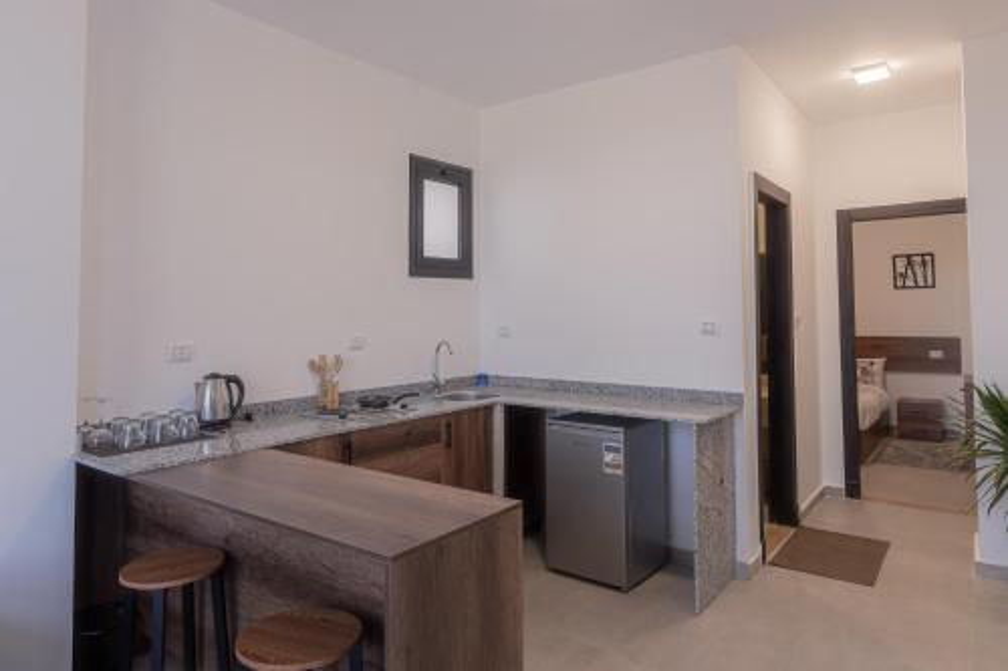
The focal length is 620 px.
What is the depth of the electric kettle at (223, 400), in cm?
274.2
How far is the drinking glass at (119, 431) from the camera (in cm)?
238.9
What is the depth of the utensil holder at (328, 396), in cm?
329.3
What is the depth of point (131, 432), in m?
2.40
